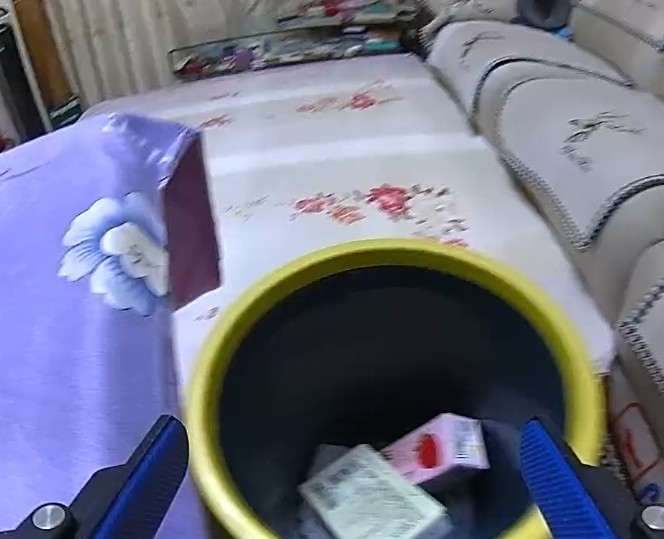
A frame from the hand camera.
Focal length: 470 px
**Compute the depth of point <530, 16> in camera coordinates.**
~1582 millimetres.

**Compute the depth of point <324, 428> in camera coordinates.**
~401 millimetres.

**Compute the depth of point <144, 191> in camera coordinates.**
~364 millimetres.

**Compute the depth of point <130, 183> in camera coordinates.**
~351 millimetres.

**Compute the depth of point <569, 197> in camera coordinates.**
~869 millimetres.

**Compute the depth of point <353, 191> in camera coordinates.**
~1254 millimetres.

